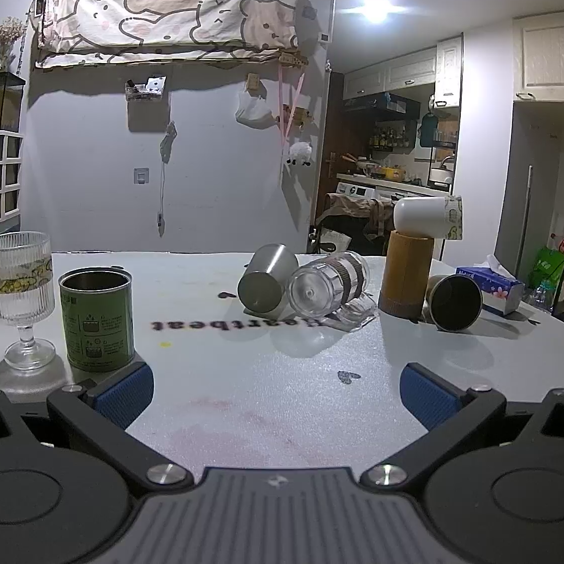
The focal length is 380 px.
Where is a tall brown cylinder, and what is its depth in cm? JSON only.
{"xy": [409, 255], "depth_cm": 50.8}
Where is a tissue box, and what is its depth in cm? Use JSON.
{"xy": [501, 293], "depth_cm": 55.4}
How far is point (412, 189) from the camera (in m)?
2.441
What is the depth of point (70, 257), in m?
0.647
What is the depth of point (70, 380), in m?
0.298
